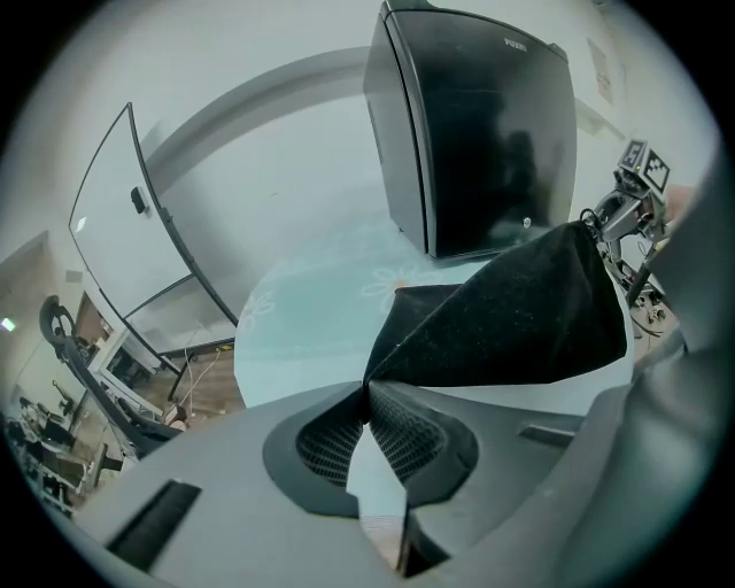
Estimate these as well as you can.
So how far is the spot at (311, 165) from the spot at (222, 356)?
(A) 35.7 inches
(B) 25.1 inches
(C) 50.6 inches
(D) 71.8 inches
D
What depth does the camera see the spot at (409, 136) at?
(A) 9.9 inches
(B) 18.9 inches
A
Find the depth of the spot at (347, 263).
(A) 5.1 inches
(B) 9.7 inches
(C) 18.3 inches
C
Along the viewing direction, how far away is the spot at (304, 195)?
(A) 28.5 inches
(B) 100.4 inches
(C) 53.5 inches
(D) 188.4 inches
A
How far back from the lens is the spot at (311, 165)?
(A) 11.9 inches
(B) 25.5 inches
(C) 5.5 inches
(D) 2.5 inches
B
